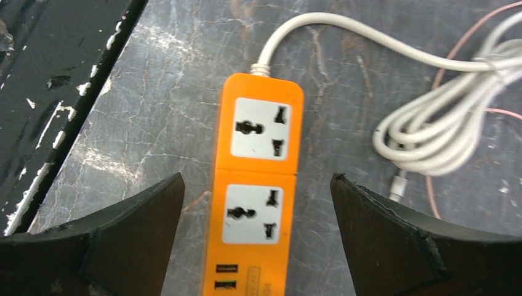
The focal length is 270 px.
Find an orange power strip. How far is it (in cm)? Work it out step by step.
Location: (258, 132)
Endpoints: (212, 183), (294, 192)
Size in pixels = √((294 - 212)² + (192 - 183)²) = 82 px
Physical size ≈ 4.9 cm
Distance from the camera = focal length × physical size / size in pixels = 270 × 4.9 / 82 = 16.1 cm
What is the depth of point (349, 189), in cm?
12.0
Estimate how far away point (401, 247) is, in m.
0.076
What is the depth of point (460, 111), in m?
0.176
